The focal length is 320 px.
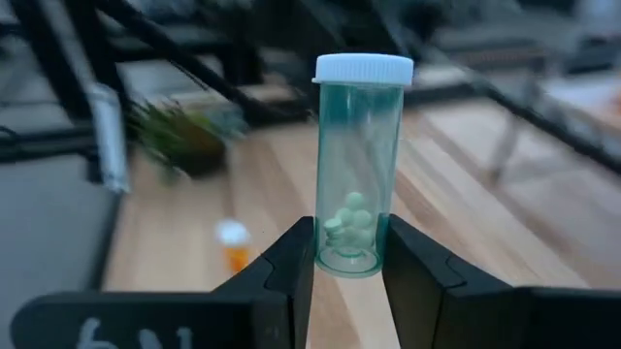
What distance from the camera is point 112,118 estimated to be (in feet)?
1.464

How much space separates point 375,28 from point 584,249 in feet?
1.305

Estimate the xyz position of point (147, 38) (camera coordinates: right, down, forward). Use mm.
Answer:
(-235, -193, 436)

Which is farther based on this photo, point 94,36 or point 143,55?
point 143,55

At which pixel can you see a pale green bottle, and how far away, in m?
(357, 165), 0.091 m

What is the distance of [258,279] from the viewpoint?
0.207ft

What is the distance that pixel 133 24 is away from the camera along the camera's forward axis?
42.0 centimetres

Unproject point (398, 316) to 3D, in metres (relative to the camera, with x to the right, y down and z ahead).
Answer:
(0.023, 0.039, 0.086)

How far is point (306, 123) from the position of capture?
0.604m

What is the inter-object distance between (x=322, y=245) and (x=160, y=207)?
1.259 ft

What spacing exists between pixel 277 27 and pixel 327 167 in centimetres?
14.4

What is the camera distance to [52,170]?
46.9 cm

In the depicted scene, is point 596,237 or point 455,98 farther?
point 455,98

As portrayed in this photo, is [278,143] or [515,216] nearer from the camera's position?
[515,216]

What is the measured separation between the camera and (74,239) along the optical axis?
36.8 centimetres

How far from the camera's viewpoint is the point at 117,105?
0.453 meters

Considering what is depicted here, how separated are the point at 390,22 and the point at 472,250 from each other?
0.297 meters

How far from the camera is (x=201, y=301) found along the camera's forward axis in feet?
0.111
